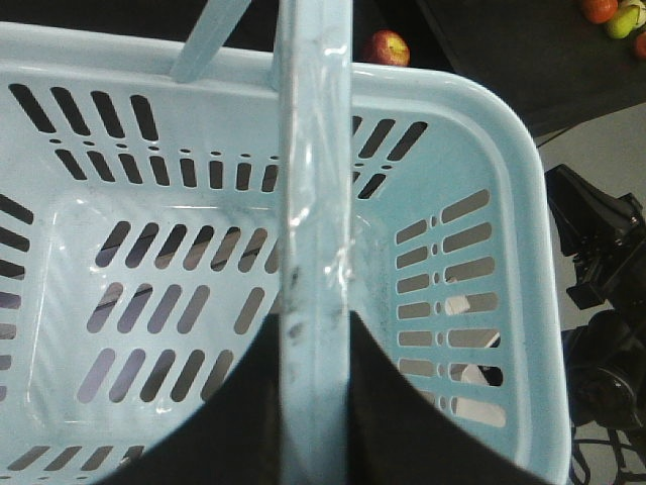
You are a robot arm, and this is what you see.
### How much distance separates the camera from the spot at x=135, y=269? Roughly is fine.
The camera is separated from the spot at x=135, y=269 by 320mm.

### What's farther from the viewpoint: the spot at x=183, y=110 or the spot at x=495, y=38?
Checking the spot at x=183, y=110 against the spot at x=495, y=38, the farther from the camera turns out to be the spot at x=495, y=38.

### Of the spot at x=519, y=144 and the spot at x=396, y=354, which has the smaller depth?
Checking the spot at x=519, y=144 against the spot at x=396, y=354, the one with less depth is the spot at x=519, y=144.

### what depth is the spot at x=277, y=291 at
Roughly is fine.
The distance from the camera to the spot at x=277, y=291 comes out to 335mm.

### Give the 3D distance separating the spot at x=495, y=38 and the spot at x=183, y=110. Roughly is fine.
The estimated distance from the spot at x=183, y=110 to the spot at x=495, y=38 is 940mm.

